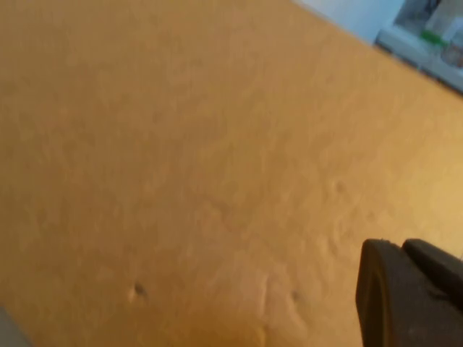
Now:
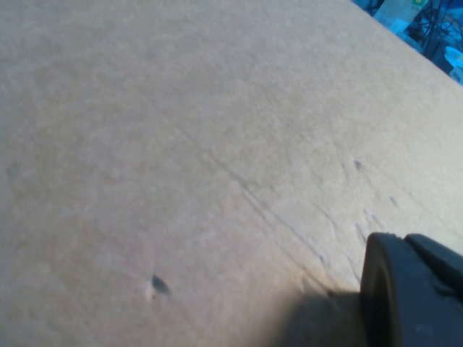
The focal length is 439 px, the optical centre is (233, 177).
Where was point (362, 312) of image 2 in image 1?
on the gripper
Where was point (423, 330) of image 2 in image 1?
on the gripper
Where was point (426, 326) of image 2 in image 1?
on the gripper
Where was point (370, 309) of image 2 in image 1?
on the gripper
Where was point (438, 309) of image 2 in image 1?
on the gripper
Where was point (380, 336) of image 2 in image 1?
on the gripper
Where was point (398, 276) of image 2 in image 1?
on the gripper
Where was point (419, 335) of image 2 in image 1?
on the gripper
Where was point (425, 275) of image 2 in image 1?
on the gripper
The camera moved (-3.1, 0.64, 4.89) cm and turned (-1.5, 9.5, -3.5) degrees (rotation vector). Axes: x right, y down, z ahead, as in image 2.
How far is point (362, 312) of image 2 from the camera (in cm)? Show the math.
Same point in image 1: it moves with the camera, so can't triangulate
Estimated depth ≈ 11.7 cm
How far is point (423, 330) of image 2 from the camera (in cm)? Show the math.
Same point in image 1: it moves with the camera, so can't triangulate
Estimated depth ≈ 7.4 cm
